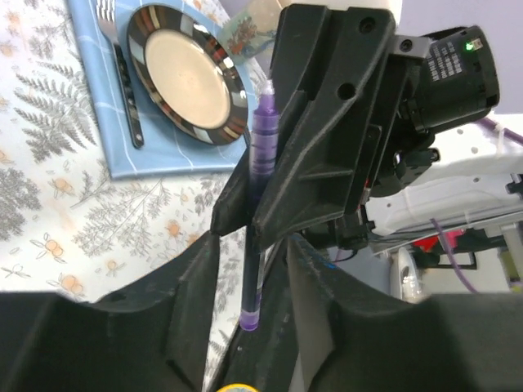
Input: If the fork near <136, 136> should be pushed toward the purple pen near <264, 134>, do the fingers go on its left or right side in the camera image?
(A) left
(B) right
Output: A
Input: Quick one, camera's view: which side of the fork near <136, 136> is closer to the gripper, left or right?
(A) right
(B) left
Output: A
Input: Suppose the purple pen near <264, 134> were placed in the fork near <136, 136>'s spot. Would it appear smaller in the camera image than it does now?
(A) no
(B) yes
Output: B
